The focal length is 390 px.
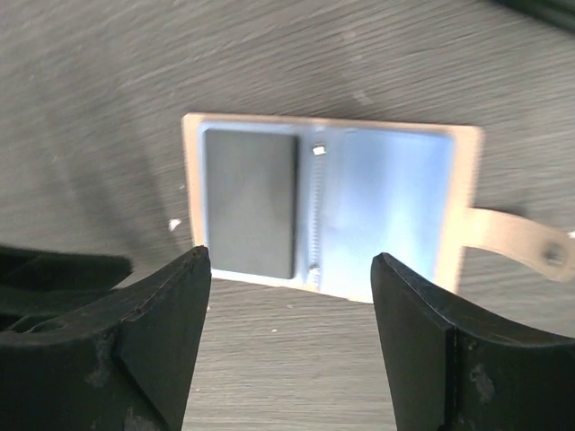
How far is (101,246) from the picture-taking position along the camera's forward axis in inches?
11.09

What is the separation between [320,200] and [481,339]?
160 millimetres

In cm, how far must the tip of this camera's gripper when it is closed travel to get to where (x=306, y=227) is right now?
8.0

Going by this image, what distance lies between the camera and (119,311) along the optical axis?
0.09 m

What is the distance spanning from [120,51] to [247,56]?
80 mm

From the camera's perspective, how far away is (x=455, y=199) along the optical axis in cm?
19.7

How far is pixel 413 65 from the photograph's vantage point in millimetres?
185

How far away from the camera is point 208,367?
0.29m

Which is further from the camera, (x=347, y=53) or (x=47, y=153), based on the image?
(x=47, y=153)

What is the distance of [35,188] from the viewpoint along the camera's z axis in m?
0.28

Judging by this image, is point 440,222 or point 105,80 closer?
point 440,222

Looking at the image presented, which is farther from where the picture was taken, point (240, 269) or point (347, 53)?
point (240, 269)

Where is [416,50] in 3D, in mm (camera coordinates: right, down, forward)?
(61, -78, 182)

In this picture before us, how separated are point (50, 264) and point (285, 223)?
137 mm

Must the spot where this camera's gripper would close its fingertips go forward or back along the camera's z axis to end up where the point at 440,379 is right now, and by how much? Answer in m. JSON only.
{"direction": "back", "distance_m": 0.071}

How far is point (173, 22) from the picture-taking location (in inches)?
8.44

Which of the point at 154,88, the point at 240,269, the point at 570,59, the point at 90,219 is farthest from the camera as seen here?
the point at 90,219

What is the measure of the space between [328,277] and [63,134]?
19.8 cm

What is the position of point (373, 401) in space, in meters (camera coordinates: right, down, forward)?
(0.057, 0.124, 0.254)

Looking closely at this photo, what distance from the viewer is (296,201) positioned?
0.739 feet

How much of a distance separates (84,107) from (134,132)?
3.8cm

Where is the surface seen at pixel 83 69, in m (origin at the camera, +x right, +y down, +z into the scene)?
(-0.125, -0.090, 0.241)

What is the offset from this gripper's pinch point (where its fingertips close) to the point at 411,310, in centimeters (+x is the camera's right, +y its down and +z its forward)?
(3.1, 0.7, -5.1)

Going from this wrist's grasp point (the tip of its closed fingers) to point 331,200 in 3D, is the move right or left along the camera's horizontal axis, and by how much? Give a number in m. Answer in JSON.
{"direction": "right", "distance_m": 0.024}

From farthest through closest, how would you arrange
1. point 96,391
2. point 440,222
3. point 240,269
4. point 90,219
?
point 90,219, point 240,269, point 440,222, point 96,391

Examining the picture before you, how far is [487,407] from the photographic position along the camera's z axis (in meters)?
0.06

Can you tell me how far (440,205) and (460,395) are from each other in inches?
5.69
